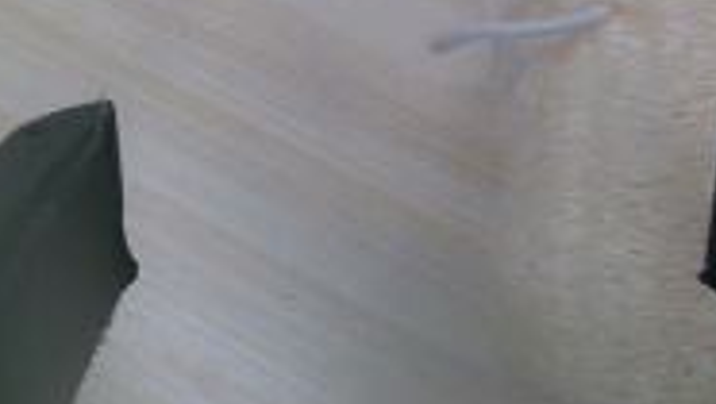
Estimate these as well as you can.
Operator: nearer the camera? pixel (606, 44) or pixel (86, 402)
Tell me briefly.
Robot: The closer one is pixel (606, 44).
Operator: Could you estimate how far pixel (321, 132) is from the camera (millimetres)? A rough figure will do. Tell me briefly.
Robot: Its depth is about 202 millimetres.
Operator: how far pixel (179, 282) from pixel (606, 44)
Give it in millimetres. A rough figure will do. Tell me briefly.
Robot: Around 131 millimetres.
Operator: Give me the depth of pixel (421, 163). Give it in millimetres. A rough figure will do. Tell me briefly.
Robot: Pixel (421, 163) sits about 197 millimetres away.
